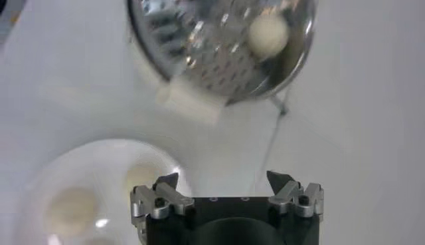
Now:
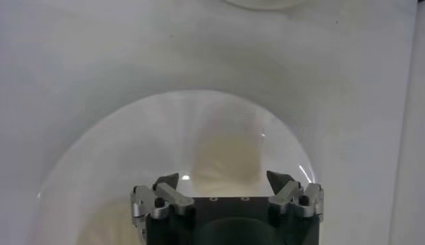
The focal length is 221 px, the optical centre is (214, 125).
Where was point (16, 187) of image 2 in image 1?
[20, 169]
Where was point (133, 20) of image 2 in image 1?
[111, 94]
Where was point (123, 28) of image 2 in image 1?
[104, 97]
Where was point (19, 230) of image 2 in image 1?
[14, 193]
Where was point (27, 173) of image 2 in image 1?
[29, 163]
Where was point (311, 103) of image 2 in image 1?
[203, 156]
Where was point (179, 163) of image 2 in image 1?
[116, 174]
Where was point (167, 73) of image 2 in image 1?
[122, 124]
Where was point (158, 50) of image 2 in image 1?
[120, 112]
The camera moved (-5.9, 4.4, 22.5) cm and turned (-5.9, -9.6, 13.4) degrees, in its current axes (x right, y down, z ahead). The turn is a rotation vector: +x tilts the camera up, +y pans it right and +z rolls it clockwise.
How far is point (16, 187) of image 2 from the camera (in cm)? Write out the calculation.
In image 1: (20, 169)
Lens distortion: small
Without the rotation = (20, 169) rotated by (5.9, 9.6, -13.4) degrees = (91, 176)
Shift in x = 91 - 16 = 75 px
Pixels from centre = 91 - 214 = -123 px
Depth = (focal length * move right - pixels from centre * move ahead) / shift = (221 * (-5.9) - (-123) * 22.5) / 75 = (-1303.9 - (-2767.5)) / 75 = 1463.6 / 75 = 19.5 cm
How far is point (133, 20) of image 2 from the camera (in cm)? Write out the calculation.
In image 1: (111, 94)
Lens distortion: small
Without the rotation = (111, 94) rotated by (5.9, 9.6, -13.4) degrees = (145, 93)
Shift in y = 93 - 20 = 73 px
Pixels from centre = 93 - 125 = -32 px
Depth = (focal length * move down - pixels from centre * move ahead) / shift = (221 * 4.4 - (-32) * 22.5) / 73 = (972.4 - (-720)) / 73 = 1692.4 / 73 = 23.2 cm
